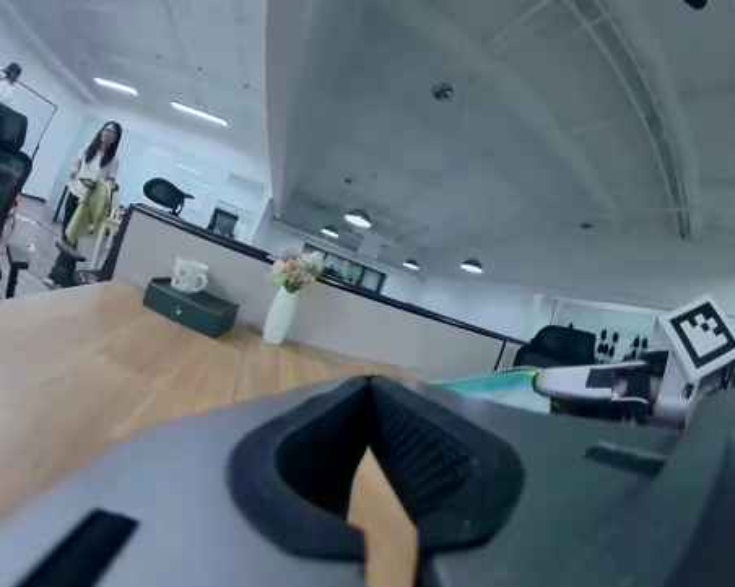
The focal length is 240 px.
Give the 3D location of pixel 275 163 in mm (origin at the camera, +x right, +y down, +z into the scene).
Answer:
(-1240, -1712, 2844)

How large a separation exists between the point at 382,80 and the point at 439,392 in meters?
3.479

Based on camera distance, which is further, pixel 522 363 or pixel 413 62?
pixel 413 62

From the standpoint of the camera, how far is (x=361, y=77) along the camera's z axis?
236.2 centimetres

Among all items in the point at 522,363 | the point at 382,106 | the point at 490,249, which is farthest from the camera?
the point at 490,249

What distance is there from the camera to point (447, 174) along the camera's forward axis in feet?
12.408

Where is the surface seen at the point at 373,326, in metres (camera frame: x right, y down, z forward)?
(0.022, 0.128, 0.965)

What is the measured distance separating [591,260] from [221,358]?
19.914 feet

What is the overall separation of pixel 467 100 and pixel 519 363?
290.0cm

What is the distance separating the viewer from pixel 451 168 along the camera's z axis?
3598 mm

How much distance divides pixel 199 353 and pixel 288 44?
1618 mm

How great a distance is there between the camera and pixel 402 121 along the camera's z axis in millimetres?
2943

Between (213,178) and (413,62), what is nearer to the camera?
(413,62)

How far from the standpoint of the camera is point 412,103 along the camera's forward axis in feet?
8.449

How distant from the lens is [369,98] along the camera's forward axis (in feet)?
8.824

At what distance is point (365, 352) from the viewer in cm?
97.0

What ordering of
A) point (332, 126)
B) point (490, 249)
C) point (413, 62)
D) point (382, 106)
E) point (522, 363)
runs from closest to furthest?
point (522, 363)
point (413, 62)
point (382, 106)
point (332, 126)
point (490, 249)

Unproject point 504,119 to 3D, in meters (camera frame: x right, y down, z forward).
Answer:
(1.727, -2.086, 2.308)

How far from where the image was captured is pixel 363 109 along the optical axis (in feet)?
9.592

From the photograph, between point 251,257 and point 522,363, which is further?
point 522,363

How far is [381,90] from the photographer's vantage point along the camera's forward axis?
2.501 meters

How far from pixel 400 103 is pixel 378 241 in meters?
4.366

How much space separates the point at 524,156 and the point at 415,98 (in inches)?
68.82
